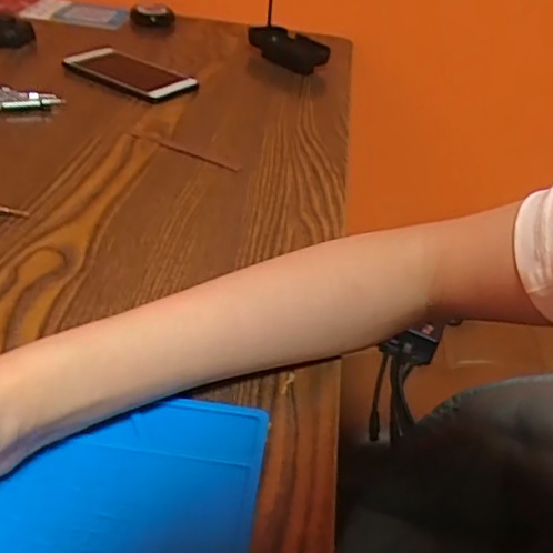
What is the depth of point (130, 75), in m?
0.652
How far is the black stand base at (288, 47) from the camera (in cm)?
74.9
